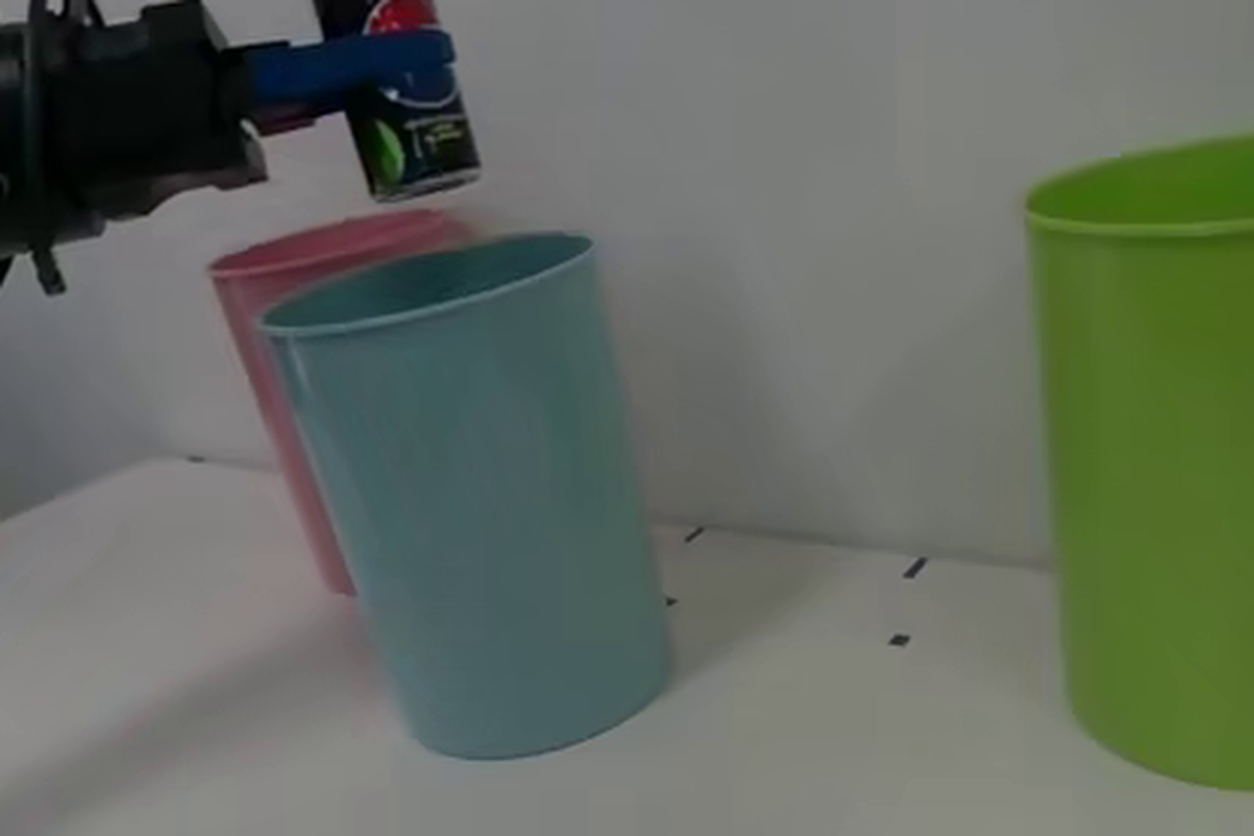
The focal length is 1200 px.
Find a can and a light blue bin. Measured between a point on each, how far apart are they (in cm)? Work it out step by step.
Can: at (398, 98), depth: about 45.0 cm
Light blue bin: at (480, 498), depth: about 51.5 cm
Gap across the image: about 15.0 cm
Depth gap = 51.5 - 45.0 = 6.5 cm
Total distance = sqrt(gap across the image^2 + depth gap^2) = sqrt(15.0^2 + 6.5^2) = 16.3 cm
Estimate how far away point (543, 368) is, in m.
0.503
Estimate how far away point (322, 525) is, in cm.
74.8
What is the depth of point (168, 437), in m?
1.152
